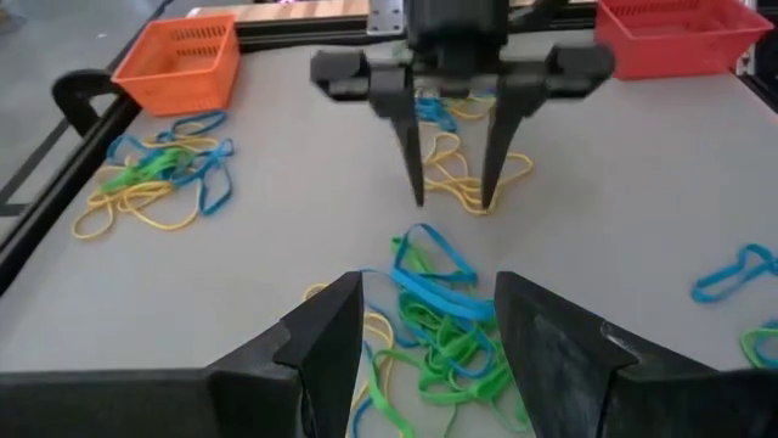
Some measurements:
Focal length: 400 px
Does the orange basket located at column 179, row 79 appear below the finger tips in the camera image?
No.

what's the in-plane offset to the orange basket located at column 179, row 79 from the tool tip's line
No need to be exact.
Left by 10 inches / up by 2 inches.

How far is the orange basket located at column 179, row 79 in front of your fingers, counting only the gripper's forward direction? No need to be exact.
Around 14 inches.

